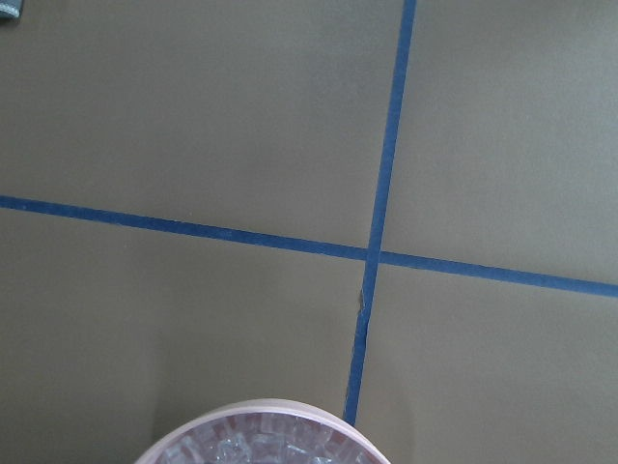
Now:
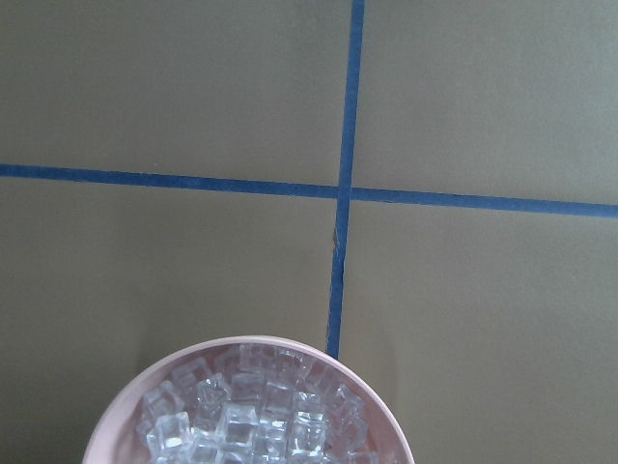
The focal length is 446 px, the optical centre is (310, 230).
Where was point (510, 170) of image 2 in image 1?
[538, 246]
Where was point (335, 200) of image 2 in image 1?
[364, 262]
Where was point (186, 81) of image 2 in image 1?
[227, 135]
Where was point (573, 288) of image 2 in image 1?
[594, 368]
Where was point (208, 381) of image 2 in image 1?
[228, 440]
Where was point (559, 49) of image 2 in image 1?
[593, 131]
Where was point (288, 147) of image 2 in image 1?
[321, 206]
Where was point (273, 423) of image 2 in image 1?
out of view
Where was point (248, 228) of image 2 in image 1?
[276, 283]
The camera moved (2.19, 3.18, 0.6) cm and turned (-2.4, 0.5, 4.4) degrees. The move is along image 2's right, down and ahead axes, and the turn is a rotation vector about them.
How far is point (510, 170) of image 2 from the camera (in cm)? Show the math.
In image 1: (538, 246)
Lens distortion: small
Without the rotation = (538, 246) rotated by (2.4, -0.5, -4.4) degrees = (533, 210)
Parallax in y = 210 − 170 = 40 px
Pixels from centre = 210 − 230 = -20 px
Depth = (focal length × move down − pixels from centre × move ahead) ÷ parallax = (446 × 3.18 − (-20) × 0.6) ÷ 40 = (1418.28 − (-12)) ÷ 40 = 1430.28 ÷ 40 = 35.8 cm
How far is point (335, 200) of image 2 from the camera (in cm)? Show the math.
In image 1: (364, 262)
Lens distortion: small
Without the rotation = (364, 262) rotated by (2.4, -0.5, -4.4) degrees = (362, 239)
Parallax in y = 239 − 200 = 39 px
Pixels from centre = 239 − 230 = 9 px
Depth = (focal length × move down − pixels from centre × move ahead) ÷ parallax = (446 × 3.18 − 9 × 0.6) ÷ 39 = (1418.28 − 5.4) ÷ 39 = 1412.88 ÷ 39 = 36.2 cm
